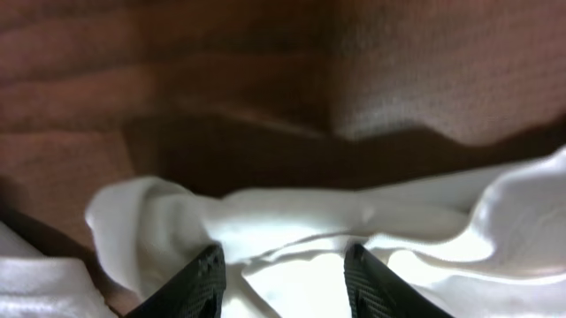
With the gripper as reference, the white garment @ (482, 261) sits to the right.
